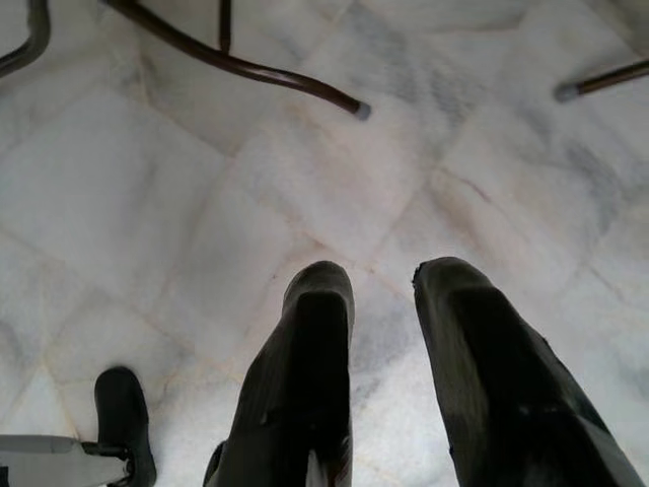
Q1. Camera-to-spot at 529,94 range?
A1. 63.0 cm

Q2. How far is the spot at 514,86 located from the spot at 578,223?
A2. 23.3 cm

Q3. How far away does the spot at 288,180 sit from the point where this was shot?
A3. 63.0 cm

Q4. What's the straight distance from the spot at 165,441 over to the spot at 44,340?
A4. 24.3 cm

Q5. How far does the spot at 578,223 lie from the point of view of this shot?
A5. 61.6 cm

Q6. Tell me how far into the scene the spot at 44,340 sits, measured from the camera.
A6. 61.9 cm

Q7. Let me know the depth of the spot at 72,252.
A7. 62.8 cm

